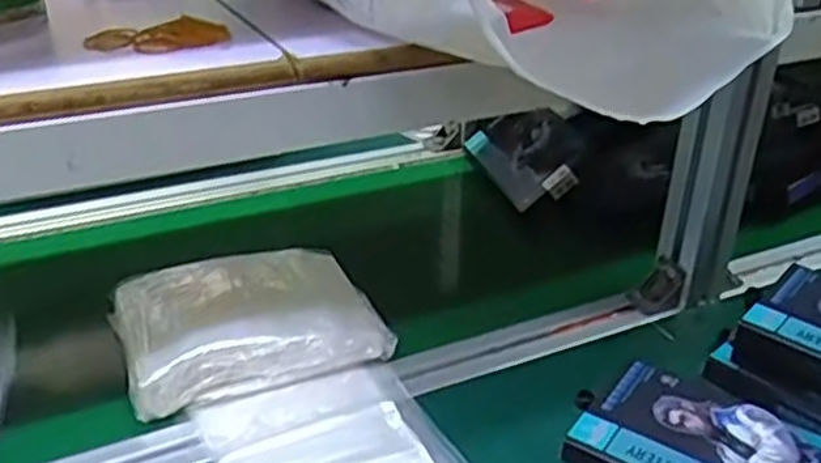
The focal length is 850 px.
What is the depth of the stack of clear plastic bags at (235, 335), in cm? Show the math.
Opposite edges: (129, 399), (391, 331)
Real span ≈ 19.7 cm
Span in the image = sqrt((391 - 129)^2 + (399 - 331)^2) = 271 px
Distance = focal length * real span / span in the image = 850 * 19.7 / 271 = 61.8 cm
